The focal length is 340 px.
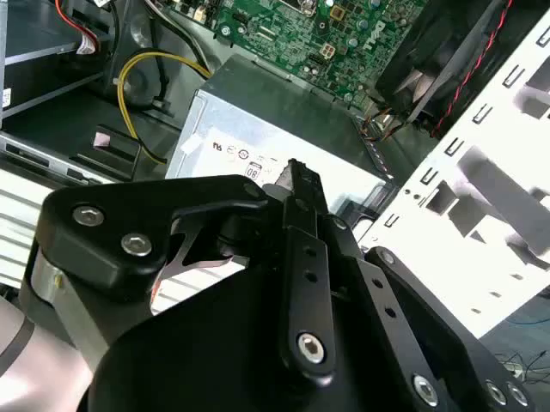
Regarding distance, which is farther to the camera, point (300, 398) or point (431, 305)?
point (431, 305)

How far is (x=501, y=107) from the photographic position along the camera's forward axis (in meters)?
0.182

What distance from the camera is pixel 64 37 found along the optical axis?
0.871ft

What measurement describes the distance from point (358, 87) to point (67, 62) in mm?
253

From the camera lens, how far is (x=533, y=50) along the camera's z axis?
167 millimetres

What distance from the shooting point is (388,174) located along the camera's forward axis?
0.780ft

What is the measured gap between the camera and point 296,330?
0.222ft

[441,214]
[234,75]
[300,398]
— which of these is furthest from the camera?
[441,214]

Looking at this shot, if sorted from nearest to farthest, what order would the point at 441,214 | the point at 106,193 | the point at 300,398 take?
the point at 300,398 → the point at 106,193 → the point at 441,214

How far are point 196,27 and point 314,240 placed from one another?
0.956ft

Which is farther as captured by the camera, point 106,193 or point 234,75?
point 234,75

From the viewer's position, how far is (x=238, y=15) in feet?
0.992

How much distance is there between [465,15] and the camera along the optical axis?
20.5cm

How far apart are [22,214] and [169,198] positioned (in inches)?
8.12

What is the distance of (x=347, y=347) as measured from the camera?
0.080 m

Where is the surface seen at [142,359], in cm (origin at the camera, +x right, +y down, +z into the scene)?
(-2.2, 2.6, 5.6)

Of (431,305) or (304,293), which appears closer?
(304,293)

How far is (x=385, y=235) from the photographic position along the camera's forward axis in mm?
232

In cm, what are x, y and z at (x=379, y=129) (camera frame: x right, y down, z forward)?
(8.9, -6.3, 28.7)

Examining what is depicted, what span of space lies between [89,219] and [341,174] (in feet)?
0.565

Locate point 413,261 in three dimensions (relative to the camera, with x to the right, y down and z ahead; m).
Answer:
(0.191, 0.079, 0.462)

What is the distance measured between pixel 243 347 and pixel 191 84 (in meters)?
0.328

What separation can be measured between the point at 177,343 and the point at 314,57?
0.306 metres
